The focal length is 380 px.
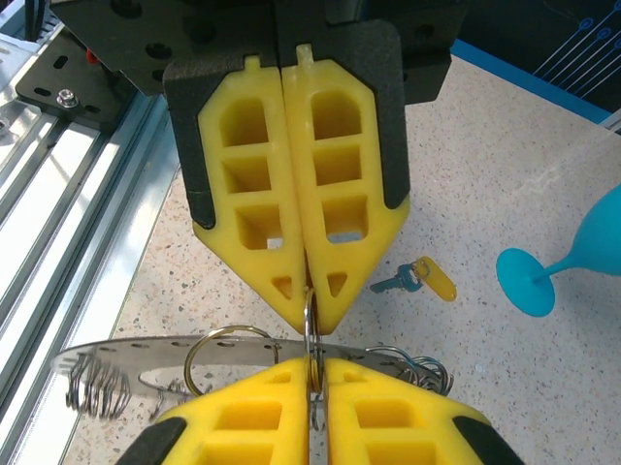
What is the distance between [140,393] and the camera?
22.3 cm

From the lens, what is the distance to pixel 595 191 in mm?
528

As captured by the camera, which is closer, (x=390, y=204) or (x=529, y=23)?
(x=390, y=204)

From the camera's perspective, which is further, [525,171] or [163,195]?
[525,171]

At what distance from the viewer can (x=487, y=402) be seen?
1.007 ft

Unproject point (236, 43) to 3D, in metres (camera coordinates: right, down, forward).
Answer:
(-0.018, -0.045, 0.088)

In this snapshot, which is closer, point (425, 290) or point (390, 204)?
point (390, 204)

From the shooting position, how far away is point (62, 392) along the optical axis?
21.1cm

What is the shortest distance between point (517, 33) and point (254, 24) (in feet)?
2.20

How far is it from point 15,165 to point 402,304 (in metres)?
0.30

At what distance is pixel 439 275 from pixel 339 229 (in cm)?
27.4

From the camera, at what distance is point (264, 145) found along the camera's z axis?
86 millimetres

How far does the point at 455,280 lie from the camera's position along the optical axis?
35.5 cm

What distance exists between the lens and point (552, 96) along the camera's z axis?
2.116 feet

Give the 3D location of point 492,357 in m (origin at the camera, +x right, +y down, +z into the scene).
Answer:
(0.158, 0.106, 0.329)

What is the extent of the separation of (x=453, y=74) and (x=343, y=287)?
0.54 metres

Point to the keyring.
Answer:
(187, 364)

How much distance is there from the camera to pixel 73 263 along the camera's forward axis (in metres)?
0.25

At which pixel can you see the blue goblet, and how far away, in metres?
(592, 237), 0.305 metres
